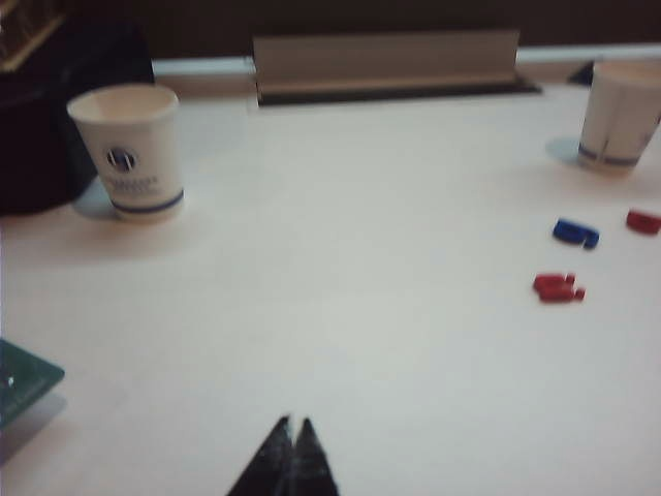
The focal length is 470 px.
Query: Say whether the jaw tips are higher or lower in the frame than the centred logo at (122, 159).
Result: The jaw tips are lower in the frame.
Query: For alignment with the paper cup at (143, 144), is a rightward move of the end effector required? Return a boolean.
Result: False
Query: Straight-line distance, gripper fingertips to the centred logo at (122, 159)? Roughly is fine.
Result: It measures 29 cm.
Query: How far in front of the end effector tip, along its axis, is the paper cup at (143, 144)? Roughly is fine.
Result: 26 cm or so.
